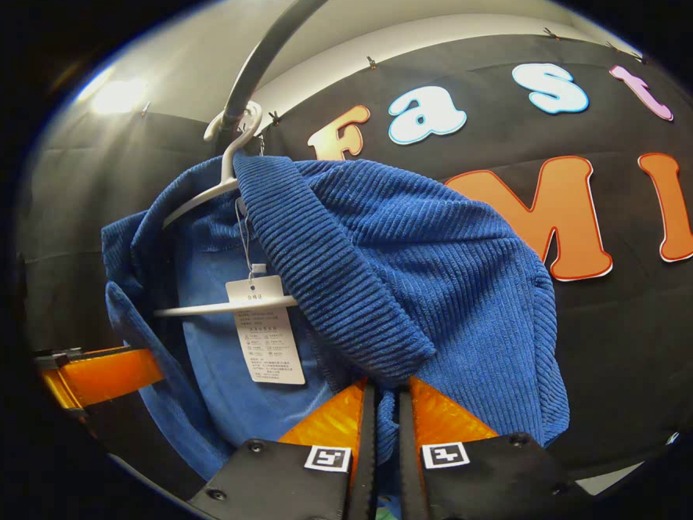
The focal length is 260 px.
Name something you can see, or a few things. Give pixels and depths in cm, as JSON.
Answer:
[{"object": "blue jacket", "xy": [396, 287], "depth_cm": 12.6}]

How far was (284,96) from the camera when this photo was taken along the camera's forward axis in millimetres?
911

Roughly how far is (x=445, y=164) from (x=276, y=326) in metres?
0.582

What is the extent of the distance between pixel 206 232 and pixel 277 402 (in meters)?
0.169

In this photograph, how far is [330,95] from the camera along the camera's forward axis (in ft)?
2.555

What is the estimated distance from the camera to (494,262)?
12.0 cm

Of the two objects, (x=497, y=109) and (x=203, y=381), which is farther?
(x=497, y=109)

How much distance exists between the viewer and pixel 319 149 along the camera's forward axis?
800mm

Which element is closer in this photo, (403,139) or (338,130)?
(403,139)

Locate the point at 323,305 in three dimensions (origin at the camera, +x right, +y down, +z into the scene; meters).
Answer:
(-0.011, 0.024, 0.117)

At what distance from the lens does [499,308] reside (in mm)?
115

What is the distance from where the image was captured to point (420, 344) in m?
0.109

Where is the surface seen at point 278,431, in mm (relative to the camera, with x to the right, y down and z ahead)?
(-67, 168, 169)

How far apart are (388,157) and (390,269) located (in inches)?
24.46

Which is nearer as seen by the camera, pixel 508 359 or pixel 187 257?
pixel 508 359

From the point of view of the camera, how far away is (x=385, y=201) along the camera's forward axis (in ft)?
0.448

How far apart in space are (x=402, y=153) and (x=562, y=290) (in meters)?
0.564

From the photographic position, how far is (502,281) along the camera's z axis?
11.9 cm
